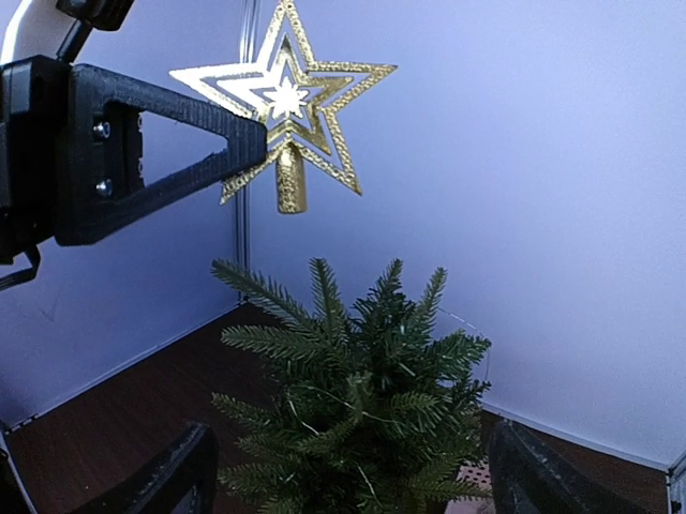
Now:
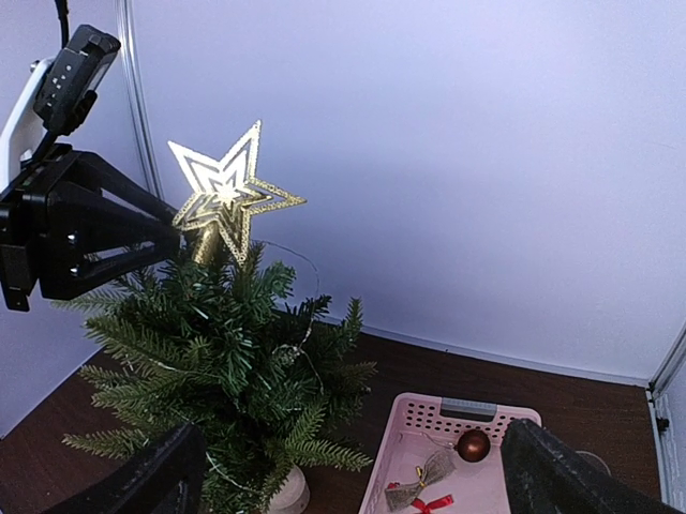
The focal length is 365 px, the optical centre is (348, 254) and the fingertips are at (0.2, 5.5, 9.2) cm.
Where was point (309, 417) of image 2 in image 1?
[444, 459]
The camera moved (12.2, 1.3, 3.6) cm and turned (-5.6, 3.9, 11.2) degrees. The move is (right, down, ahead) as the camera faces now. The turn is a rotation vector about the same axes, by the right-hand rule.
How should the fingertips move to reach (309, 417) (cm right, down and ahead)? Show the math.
In image 1: (444, 459)
Lens distortion: too large to triangulate
Depth by eye ≈ 24.6 cm
Right of the camera ≈ -2.8 cm
Down from the camera ≈ 11.8 cm
Offset = (right, down, depth) − fingertips = (-2.8, 11.8, 24.6) − (0.2, 5.5, 9.2) = (-3.0, 6.3, 15.4) cm
If I closed now, would that point be between the fingertips? no
